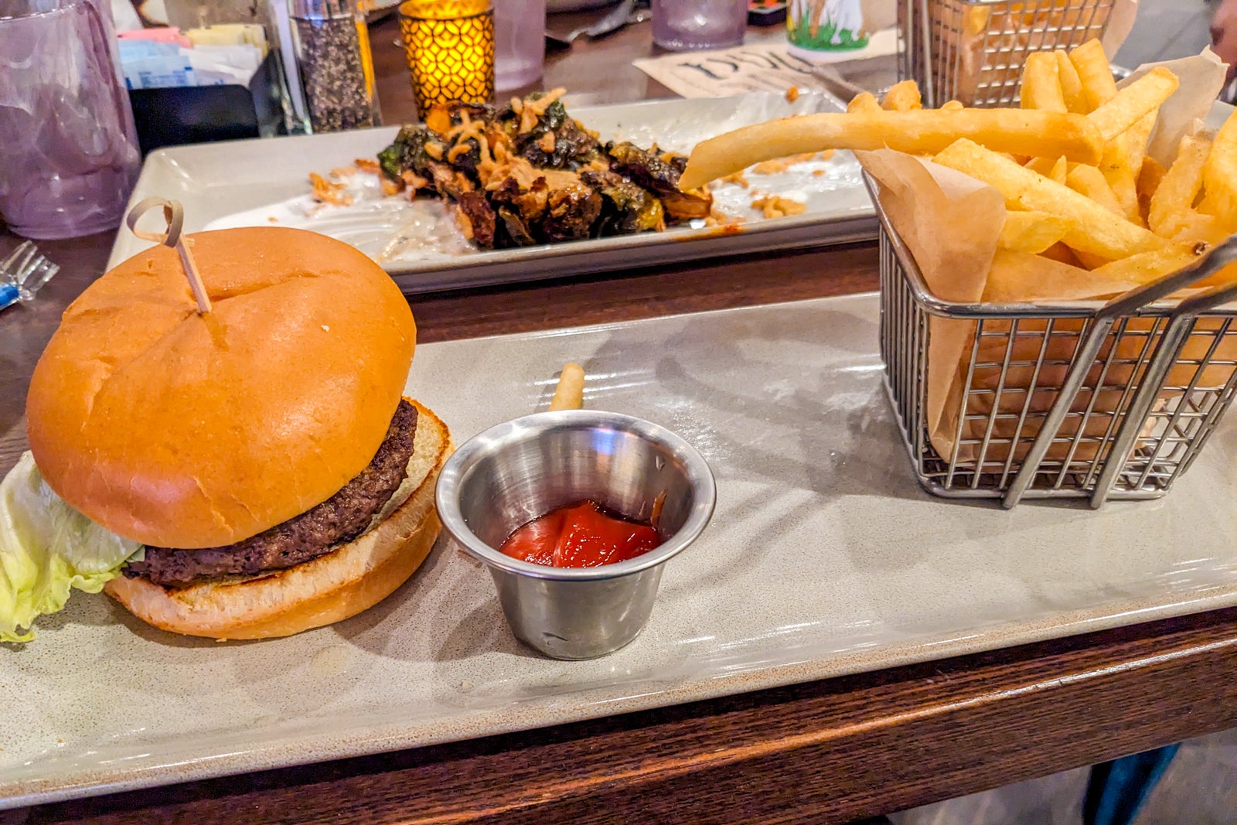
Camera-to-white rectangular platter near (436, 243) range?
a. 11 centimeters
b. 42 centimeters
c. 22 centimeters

b

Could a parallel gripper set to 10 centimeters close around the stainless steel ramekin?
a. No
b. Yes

b

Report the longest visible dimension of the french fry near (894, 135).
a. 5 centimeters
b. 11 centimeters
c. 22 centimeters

b

